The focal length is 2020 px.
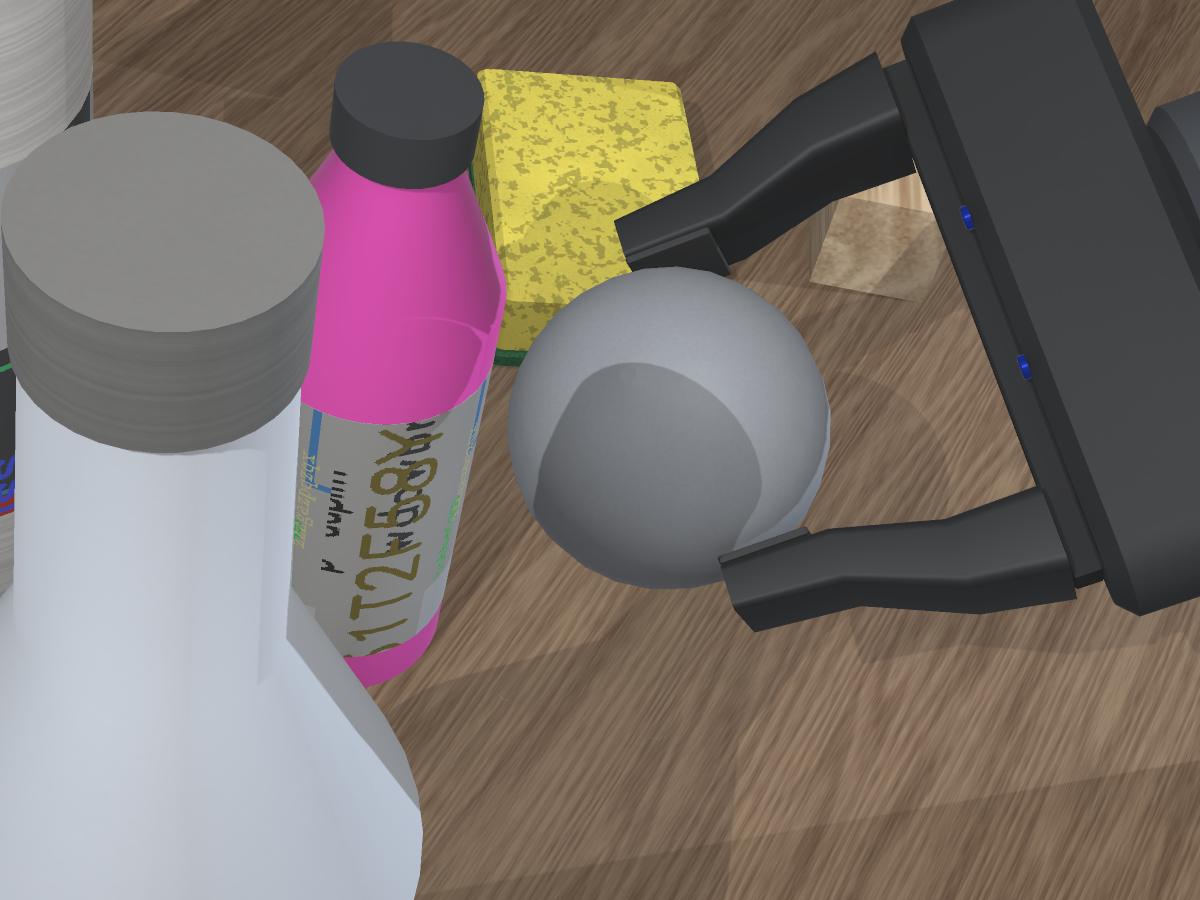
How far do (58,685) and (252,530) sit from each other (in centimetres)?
3.4

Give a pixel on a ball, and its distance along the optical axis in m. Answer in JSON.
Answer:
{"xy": [667, 426], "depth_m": 0.385}

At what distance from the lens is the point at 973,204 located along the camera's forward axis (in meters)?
0.40

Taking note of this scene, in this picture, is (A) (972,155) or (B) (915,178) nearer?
(A) (972,155)

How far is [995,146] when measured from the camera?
0.40 metres

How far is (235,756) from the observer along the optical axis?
0.773 feet

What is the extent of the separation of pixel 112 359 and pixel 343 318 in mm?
237

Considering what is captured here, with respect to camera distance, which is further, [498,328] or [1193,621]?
[1193,621]

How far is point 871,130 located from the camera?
1.353 ft

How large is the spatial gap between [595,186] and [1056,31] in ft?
0.74

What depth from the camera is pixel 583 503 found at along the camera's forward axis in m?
0.39

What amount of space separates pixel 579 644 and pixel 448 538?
6.4cm

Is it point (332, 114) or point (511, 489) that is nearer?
point (332, 114)

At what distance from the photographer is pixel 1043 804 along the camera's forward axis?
21.03 inches

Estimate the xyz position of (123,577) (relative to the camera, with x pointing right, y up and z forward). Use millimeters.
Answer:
(-49, -13, 209)

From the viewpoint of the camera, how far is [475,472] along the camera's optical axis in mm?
572

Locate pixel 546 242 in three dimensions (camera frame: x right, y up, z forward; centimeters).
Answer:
(-1.6, 6.1, 59.4)

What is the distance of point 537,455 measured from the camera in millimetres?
399
